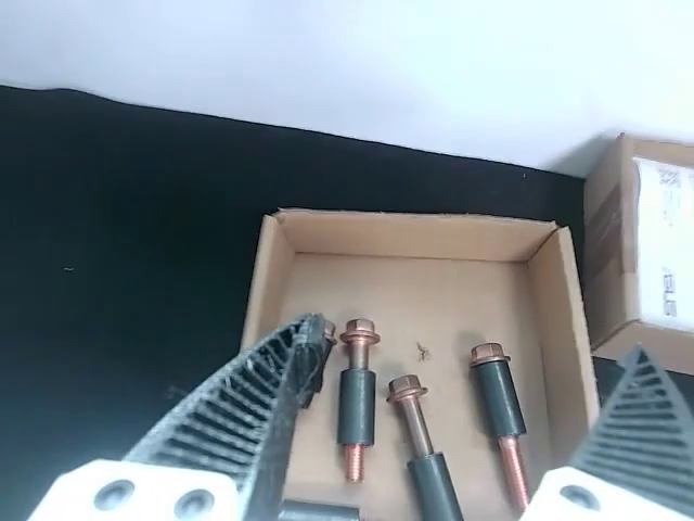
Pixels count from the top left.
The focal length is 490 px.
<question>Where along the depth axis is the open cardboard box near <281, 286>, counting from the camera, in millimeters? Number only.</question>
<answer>261</answer>
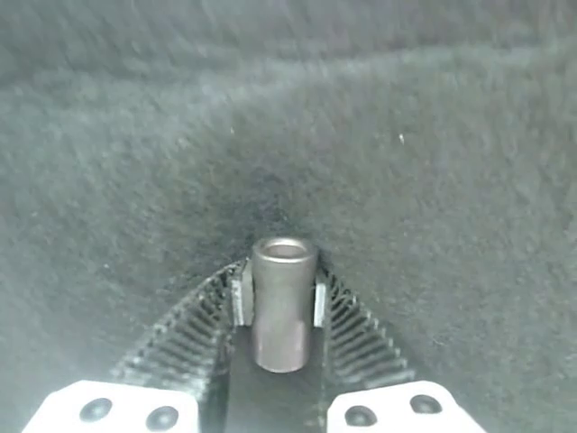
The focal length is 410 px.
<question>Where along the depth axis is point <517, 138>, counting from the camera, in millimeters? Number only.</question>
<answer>114</answer>
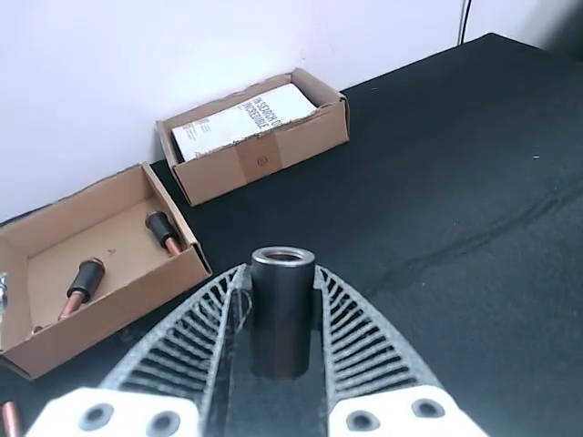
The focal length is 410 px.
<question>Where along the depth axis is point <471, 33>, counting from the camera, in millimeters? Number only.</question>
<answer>589</answer>
